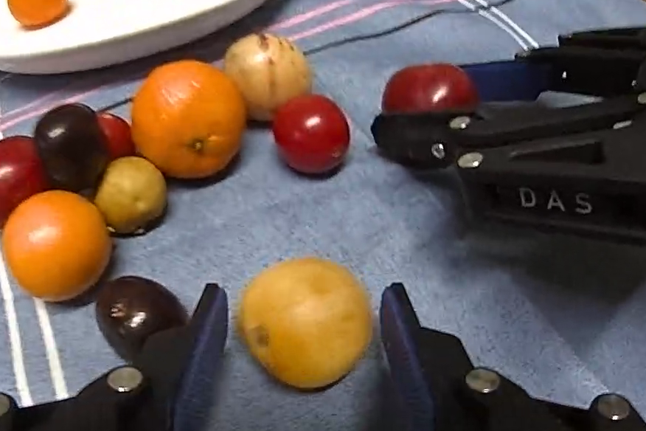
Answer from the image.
Suppose the image is mirrored across its horizontal midline. Is the white plate at (131, 7) then right or left of centre? left
I want a half-size crop that excludes the part of the white plate at (131, 7). Which half do I discard, right or left? left
